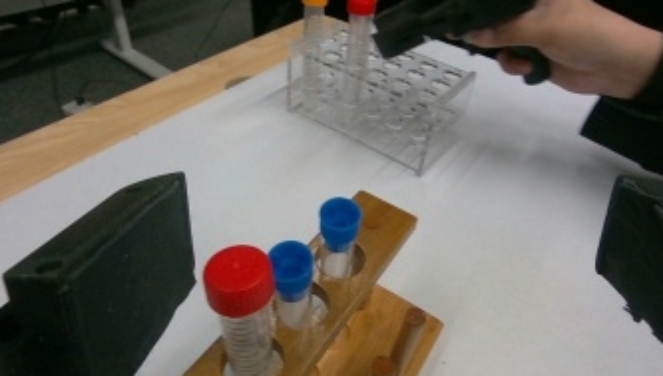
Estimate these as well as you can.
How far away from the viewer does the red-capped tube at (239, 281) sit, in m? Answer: 0.130
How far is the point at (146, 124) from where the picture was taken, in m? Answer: 0.441
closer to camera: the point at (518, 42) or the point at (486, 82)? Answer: point at (518, 42)
